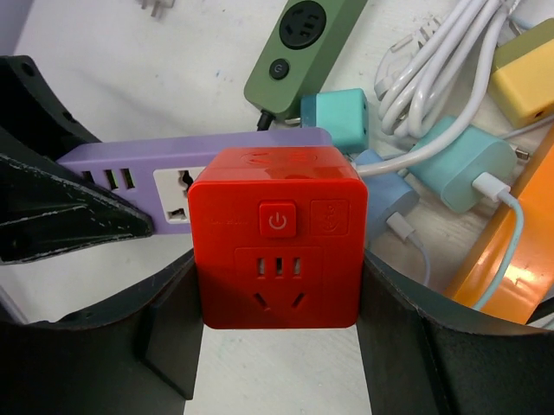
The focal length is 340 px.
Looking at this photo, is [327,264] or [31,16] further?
[31,16]

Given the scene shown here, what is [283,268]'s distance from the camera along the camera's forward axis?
11.6cm

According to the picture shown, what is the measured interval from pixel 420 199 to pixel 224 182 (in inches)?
6.42

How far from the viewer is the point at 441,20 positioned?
23.0cm

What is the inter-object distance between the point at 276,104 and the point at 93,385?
221 mm

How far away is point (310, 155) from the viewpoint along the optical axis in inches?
5.54

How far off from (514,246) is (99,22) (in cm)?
46.8

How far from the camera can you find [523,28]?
21.1 centimetres

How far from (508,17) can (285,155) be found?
0.621 feet

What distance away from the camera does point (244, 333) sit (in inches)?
10.89

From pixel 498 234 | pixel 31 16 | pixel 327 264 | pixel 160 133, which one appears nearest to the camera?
pixel 327 264

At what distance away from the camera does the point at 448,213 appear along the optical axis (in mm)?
220

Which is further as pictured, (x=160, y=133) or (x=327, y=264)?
(x=160, y=133)

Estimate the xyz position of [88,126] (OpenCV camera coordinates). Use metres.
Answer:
(-0.223, -0.099, 0.385)

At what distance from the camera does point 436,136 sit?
0.20 metres

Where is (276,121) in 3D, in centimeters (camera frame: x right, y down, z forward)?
(-0.6, -7.3, 27.3)

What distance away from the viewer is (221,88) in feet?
1.01

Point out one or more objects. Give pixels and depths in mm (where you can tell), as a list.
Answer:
- yellow adapter (527, 73): 186 mm
- red cube adapter (277, 251): 114 mm
- coiled white cable (441, 60)
